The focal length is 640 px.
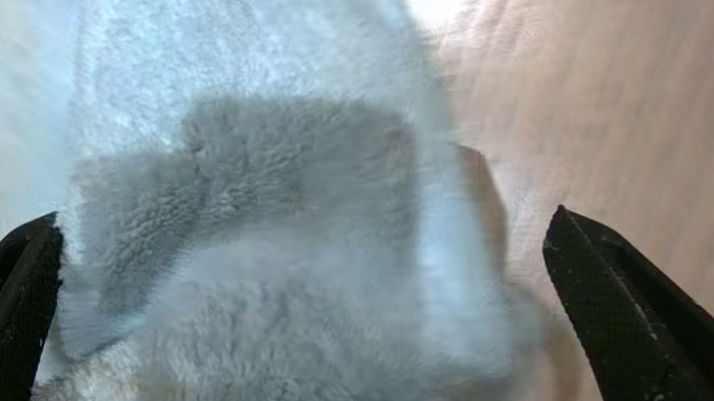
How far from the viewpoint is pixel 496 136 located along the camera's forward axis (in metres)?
0.195

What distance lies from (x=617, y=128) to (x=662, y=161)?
17mm

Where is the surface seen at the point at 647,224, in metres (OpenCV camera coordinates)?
(0.084, 0.008, 0.203)

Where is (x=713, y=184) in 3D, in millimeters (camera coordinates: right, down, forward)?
(101, -4, 203)

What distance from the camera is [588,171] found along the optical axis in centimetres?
19.9

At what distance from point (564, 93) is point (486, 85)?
2.2 centimetres

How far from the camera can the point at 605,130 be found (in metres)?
0.198

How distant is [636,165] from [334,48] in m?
0.095

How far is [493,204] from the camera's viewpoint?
7.80 inches

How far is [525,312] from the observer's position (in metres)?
0.205

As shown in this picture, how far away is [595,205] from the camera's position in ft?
0.659

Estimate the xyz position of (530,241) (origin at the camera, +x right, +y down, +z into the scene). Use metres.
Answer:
(0.050, 0.012, 0.201)

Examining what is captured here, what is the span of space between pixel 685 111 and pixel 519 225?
0.055m

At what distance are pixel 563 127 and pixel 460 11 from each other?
0.044 m

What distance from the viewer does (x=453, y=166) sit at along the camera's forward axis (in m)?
0.195

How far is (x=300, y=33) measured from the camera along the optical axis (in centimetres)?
17.0

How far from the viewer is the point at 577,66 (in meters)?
0.195

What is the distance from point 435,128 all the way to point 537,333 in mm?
72
